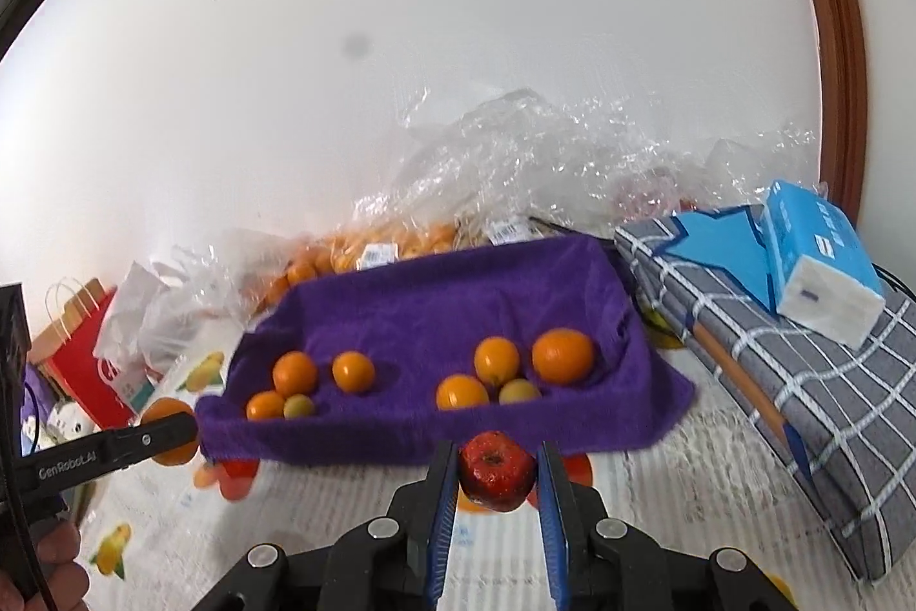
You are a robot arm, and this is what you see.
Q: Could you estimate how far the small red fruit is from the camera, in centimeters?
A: 10.7cm
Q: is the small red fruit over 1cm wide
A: yes
